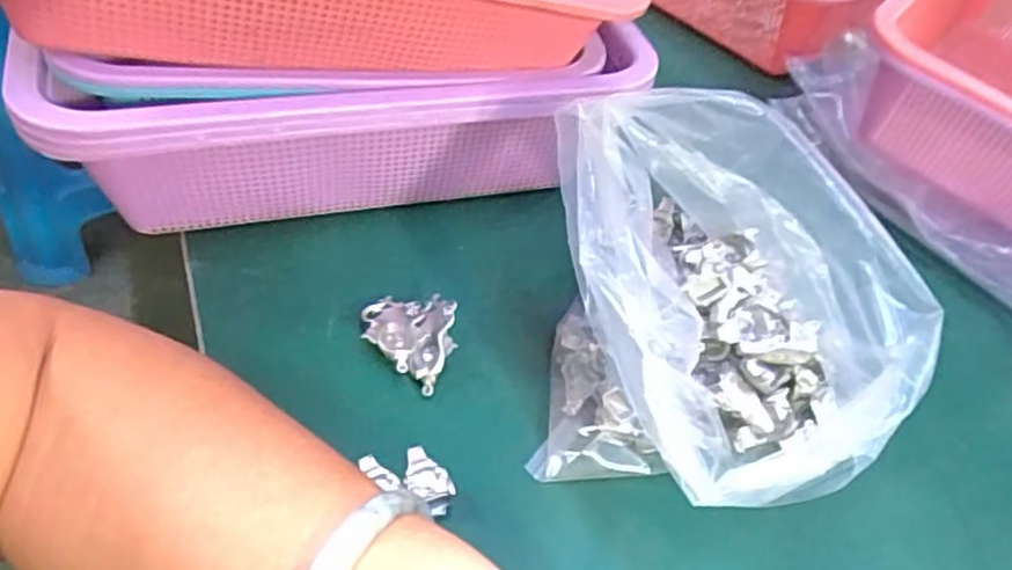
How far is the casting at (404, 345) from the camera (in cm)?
35.6
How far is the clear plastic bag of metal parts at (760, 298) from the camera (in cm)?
30.4
